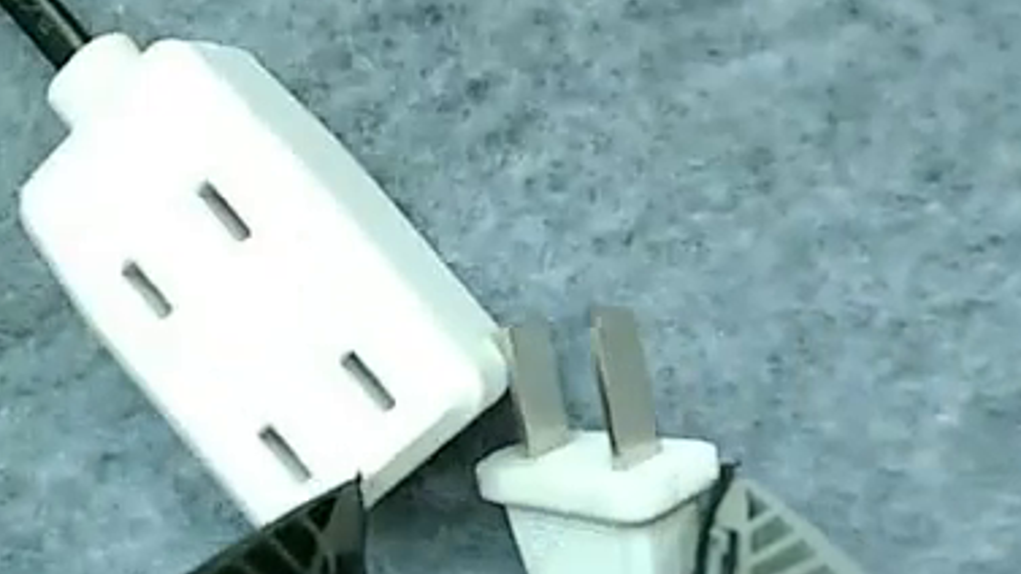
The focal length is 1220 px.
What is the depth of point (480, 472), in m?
0.129
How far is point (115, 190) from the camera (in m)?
0.129
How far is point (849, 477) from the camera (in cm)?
13.0
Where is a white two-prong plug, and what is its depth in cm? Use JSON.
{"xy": [602, 518], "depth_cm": 11.7}
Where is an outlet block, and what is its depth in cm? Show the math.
Location: (261, 288)
Opposite edges: (72, 61), (411, 469)
Apparent size = √((411 - 72)² + (469 - 61)²) = 530 px
Actual size ≈ 5.7 cm
Distance from the camera = focal length × actual size / apparent size = 1220 × 5.7 / 530 = 13.1 cm
